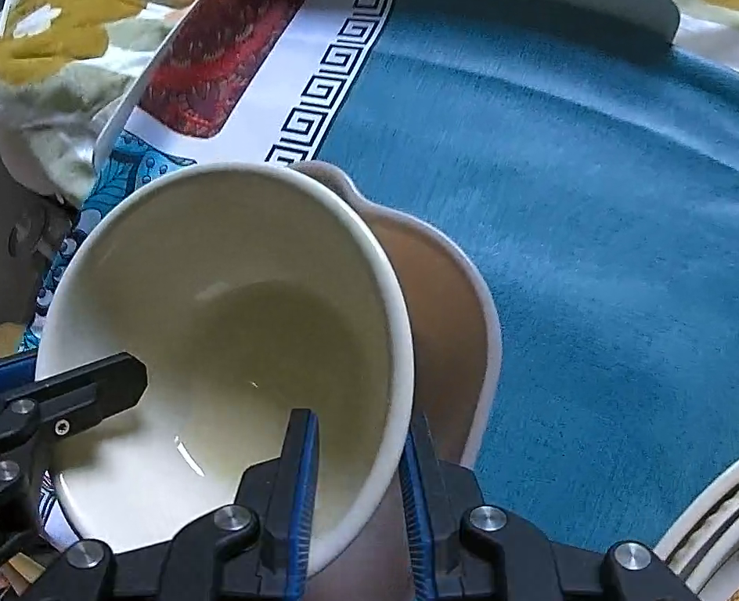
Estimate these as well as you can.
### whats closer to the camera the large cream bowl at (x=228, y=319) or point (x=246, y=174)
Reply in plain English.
Weighing the large cream bowl at (x=228, y=319) against point (x=246, y=174) for camera distance, the nearer is point (x=246, y=174).

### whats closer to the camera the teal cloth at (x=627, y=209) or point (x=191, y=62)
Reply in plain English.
Weighing the teal cloth at (x=627, y=209) against point (x=191, y=62) for camera distance, the nearer is the teal cloth at (x=627, y=209).

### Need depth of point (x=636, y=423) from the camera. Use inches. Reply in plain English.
From the viewpoint of this photo, point (x=636, y=423) is 6.7 inches away.

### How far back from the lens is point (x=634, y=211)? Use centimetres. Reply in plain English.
Along the camera's viewing axis, point (x=634, y=211) is 19.3 centimetres out.

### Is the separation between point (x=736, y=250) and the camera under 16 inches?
Yes

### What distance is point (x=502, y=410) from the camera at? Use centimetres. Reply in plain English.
From the lens, point (x=502, y=410) is about 18.5 centimetres away.

